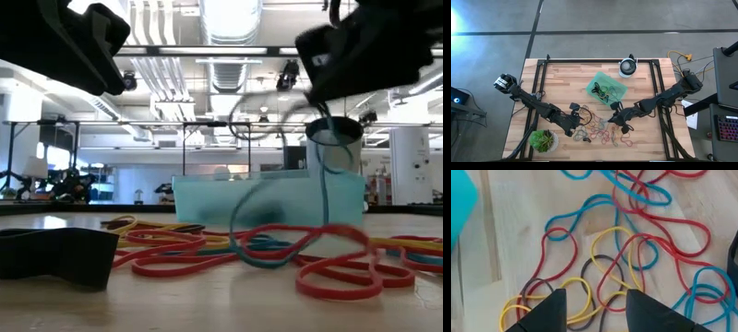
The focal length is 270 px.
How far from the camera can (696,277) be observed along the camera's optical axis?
0.709 feet

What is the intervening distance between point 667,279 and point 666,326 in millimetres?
152

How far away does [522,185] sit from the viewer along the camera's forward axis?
29.4 centimetres

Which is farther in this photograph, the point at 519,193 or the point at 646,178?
the point at 519,193

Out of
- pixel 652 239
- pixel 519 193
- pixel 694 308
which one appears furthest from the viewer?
pixel 519 193

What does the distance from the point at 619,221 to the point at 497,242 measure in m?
0.12

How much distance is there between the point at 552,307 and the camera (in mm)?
85

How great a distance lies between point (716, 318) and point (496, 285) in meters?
0.19

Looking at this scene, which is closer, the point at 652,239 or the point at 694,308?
the point at 694,308

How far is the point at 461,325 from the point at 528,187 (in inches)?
6.14

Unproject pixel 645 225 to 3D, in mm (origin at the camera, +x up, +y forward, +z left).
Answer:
(22, 244, -45)

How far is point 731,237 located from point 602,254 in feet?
0.34

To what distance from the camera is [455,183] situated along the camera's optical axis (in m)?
0.26

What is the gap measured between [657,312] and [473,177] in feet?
1.00

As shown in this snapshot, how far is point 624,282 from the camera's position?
0.23 m

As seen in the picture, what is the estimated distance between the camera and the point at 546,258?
0.821 feet

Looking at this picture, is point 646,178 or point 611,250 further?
point 646,178

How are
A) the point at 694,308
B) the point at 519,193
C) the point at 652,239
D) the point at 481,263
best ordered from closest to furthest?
the point at 694,308
the point at 652,239
the point at 481,263
the point at 519,193

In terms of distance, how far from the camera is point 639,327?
0.298 feet

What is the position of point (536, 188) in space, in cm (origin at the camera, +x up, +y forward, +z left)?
(6.8, 28.8, 6.3)

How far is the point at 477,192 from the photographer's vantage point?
30.2 cm

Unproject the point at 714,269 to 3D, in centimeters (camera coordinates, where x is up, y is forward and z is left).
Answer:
(-1.4, 21.5, -9.1)

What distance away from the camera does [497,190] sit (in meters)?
0.30
